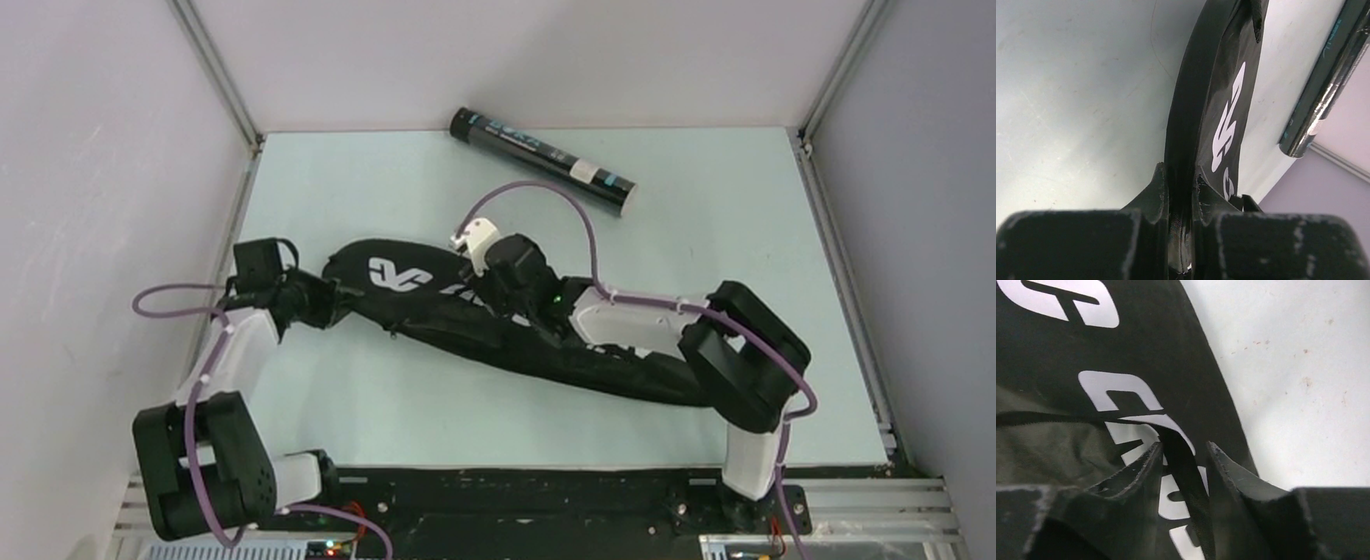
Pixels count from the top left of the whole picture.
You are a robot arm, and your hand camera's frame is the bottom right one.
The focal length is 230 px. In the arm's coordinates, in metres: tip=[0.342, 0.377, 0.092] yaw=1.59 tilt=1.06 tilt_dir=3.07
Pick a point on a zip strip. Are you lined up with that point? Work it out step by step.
Zip strip: pixel (1186, 471)
Going straight down, the gripper lands at: (1175, 450)
Error right in the picture: about 0.010 m
Error up in the picture: about -0.019 m
Picture right, in the arm's axes = (cos(yaw), sin(yaw)) = (cos(1.59), sin(1.59)) = (-0.019, 1.000)
Picture up, in the arm's axes = (-sin(yaw), cos(yaw)) = (-1.000, -0.019)
Move = error right * picture right + error up * picture up = 0.010 * (-0.019, 1.000) + (-0.019) * (-1.000, -0.019) = (0.019, 0.010) m
Target = tip + move = (0.342, 0.377) + (0.019, 0.010) = (0.361, 0.387) m
Distance to move = sqrt(0.019^2 + 0.010^2) = 0.021 m
Lined up (within 0.02 m)? 0.021 >= 0.02, so no
